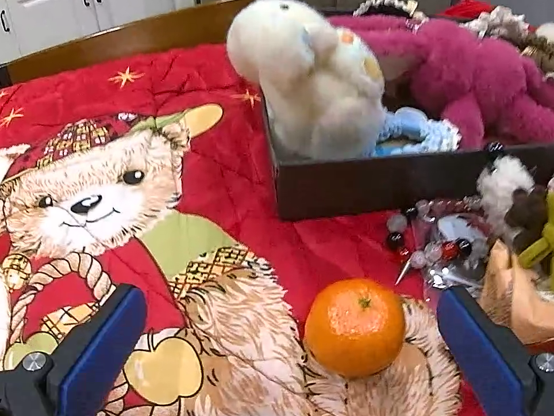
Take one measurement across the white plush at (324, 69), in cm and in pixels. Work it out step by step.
Physical size ≈ 5.4 cm
Opposite edges: (267, 105), (365, 44)
Apparent size = √((365 − 267)² + (105 − 44)²) = 115 px
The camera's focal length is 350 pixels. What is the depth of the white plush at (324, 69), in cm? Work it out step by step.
Distance = focal length × physical size ÷ apparent size = 350 × 5.4 ÷ 115 = 16.4 cm
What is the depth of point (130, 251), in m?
0.16
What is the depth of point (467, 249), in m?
0.15
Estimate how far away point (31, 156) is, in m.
0.21
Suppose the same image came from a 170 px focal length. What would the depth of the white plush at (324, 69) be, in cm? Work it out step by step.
Distance = focal length × physical size ÷ apparent size = 170 × 5.4 ÷ 115 = 8.0 cm
